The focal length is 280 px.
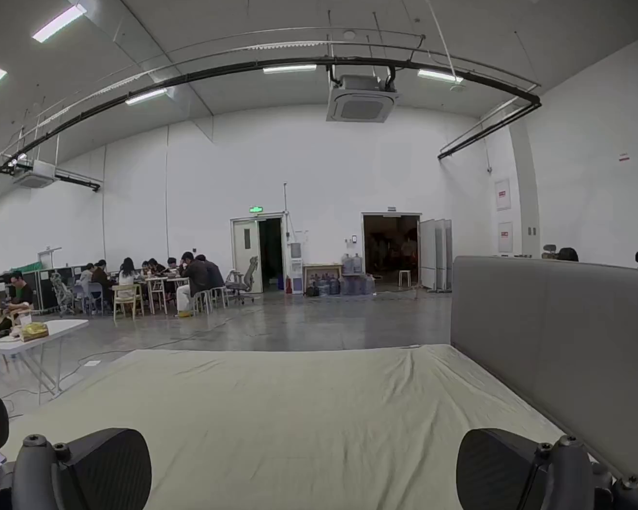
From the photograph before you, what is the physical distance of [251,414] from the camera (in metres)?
0.799

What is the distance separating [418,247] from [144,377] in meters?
7.143

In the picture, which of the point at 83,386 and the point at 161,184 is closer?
the point at 83,386

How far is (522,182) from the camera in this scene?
20.061 feet

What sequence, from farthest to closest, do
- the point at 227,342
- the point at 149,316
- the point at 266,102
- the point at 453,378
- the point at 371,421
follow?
1. the point at 266,102
2. the point at 149,316
3. the point at 227,342
4. the point at 453,378
5. the point at 371,421

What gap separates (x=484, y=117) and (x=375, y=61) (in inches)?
233.30

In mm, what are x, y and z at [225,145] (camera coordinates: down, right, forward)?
(-3135, -2541, 7097)

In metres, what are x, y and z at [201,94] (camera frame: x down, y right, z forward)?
(-4.189, -2.854, 5.876)

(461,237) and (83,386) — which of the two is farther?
(461,237)

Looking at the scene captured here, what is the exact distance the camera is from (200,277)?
464.9 centimetres

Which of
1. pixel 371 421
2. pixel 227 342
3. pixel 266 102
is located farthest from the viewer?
pixel 266 102

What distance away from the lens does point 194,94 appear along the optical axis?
568.2cm

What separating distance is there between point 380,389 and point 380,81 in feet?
13.396

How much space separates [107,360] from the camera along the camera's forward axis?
90.70 inches

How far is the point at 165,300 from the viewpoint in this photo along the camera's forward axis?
489.1cm

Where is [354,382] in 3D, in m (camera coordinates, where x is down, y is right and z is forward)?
(0.519, 0.152, 1.038)

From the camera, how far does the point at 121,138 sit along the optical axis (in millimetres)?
6931

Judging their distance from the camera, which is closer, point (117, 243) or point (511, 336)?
point (511, 336)

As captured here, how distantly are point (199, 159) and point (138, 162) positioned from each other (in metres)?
2.121

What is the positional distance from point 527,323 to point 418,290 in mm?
6277

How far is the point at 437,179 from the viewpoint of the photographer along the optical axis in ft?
23.988

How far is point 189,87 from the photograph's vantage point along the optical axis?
535.3cm

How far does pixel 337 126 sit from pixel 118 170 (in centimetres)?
675.7
